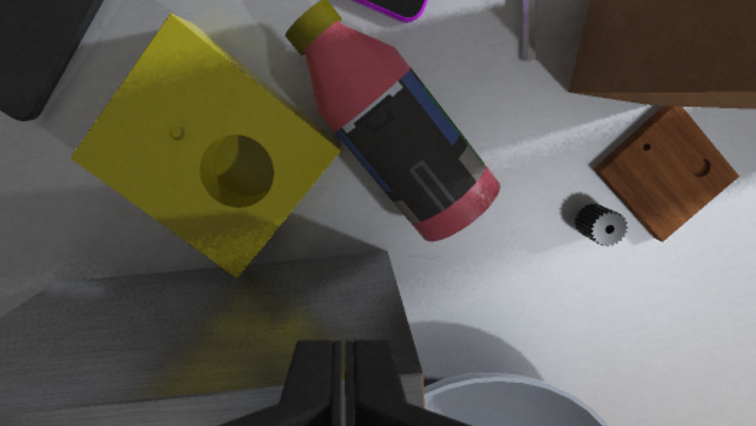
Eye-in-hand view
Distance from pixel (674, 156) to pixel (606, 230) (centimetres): 6.3 centimeters
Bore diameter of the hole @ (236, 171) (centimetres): 4.2 centimeters
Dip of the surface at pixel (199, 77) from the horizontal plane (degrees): 0°
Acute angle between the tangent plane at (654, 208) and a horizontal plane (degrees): 0°
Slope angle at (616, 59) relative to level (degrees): 90°
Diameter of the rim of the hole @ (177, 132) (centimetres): 0.8 centimeters
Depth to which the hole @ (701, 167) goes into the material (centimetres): 0.4 centimeters
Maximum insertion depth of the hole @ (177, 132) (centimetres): 0.3 centimeters
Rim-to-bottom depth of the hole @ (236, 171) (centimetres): 3.1 centimeters
